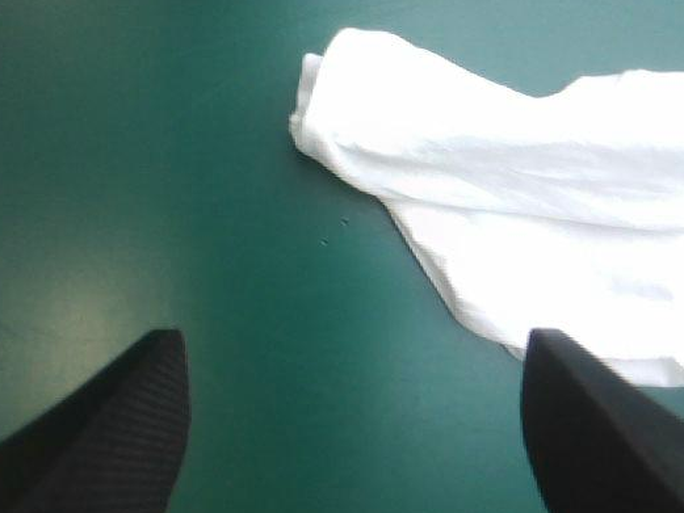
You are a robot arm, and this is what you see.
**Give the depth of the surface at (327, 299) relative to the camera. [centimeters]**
approx. 31.0 centimeters

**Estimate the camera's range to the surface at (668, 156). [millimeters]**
approx. 287 millimeters

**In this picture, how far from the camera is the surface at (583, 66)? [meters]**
approx. 0.298 meters

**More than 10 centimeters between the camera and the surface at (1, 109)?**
yes

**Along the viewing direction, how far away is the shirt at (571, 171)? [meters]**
approx. 0.276 meters

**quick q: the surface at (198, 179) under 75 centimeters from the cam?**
yes

